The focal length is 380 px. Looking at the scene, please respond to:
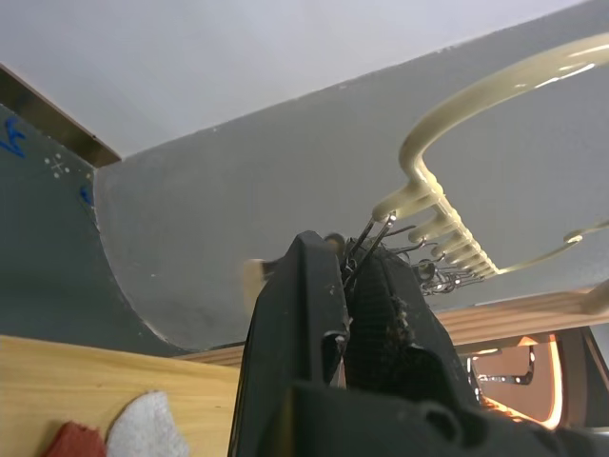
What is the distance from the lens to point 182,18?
1.925 feet

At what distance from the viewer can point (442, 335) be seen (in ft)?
0.215

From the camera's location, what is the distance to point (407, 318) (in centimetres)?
6.6

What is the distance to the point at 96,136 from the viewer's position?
0.831m

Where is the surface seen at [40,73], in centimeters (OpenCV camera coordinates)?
(-47.4, -27.7, 66.9)

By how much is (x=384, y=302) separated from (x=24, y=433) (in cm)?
25.8

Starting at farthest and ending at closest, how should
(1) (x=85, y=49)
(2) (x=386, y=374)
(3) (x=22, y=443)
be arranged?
(1) (x=85, y=49)
(3) (x=22, y=443)
(2) (x=386, y=374)

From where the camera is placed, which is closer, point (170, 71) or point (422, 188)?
point (422, 188)

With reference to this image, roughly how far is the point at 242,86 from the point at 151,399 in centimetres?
61.2

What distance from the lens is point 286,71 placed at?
0.730 meters

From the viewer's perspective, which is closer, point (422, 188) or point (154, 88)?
point (422, 188)

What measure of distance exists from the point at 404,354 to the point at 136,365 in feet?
0.982

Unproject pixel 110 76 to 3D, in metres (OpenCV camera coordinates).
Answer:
(-0.354, -0.278, 0.685)

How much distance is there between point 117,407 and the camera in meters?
0.275

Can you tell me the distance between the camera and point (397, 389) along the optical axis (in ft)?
0.208

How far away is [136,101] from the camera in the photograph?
75.0cm

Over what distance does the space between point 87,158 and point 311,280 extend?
97.6 cm

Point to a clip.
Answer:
(372, 240)
